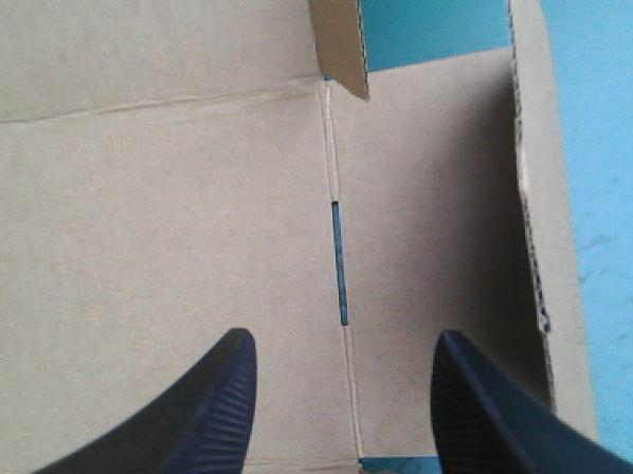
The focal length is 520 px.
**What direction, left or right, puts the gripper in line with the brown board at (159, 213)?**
Left.

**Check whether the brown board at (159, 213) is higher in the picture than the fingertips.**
Yes.

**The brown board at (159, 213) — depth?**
269 millimetres.

